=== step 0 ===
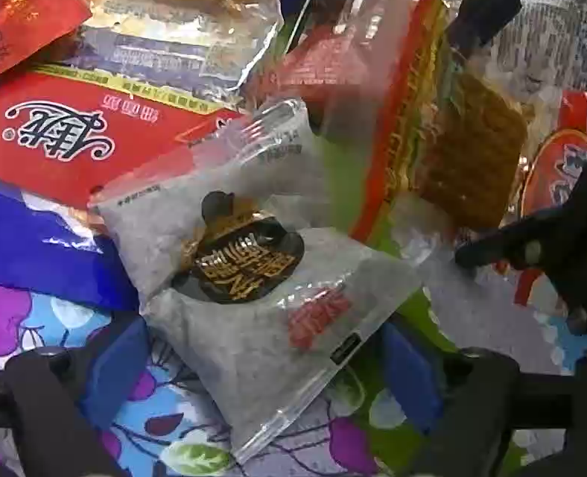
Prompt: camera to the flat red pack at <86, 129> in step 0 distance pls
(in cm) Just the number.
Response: 17.6

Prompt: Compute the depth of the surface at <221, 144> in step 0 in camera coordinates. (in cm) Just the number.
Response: 16.6

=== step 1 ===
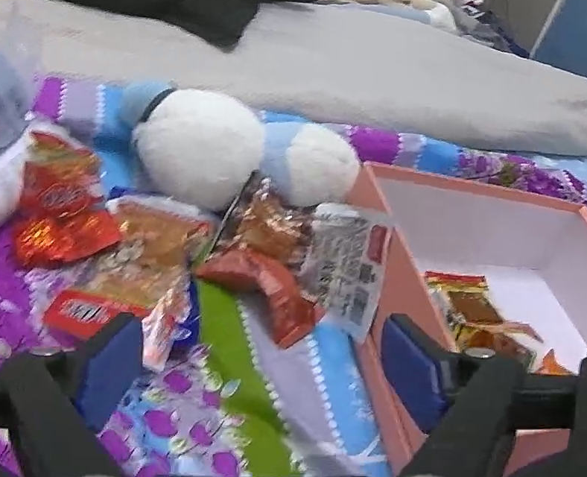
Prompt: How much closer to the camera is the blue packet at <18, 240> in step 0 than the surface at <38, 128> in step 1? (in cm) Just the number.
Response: 33.5

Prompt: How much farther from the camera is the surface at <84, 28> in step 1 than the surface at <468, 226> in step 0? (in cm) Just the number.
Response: 47.2

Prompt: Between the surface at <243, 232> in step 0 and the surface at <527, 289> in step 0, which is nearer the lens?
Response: surface at <243, 232> in step 0

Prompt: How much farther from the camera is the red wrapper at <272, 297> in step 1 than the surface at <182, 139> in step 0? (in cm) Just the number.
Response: 30.4

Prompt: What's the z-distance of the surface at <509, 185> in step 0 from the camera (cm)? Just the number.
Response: 19.3

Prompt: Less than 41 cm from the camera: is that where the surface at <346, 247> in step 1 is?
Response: No

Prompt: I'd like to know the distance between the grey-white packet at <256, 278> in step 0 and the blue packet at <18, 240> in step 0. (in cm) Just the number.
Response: 7.5

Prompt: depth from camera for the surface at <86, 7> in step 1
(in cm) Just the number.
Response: 71.0

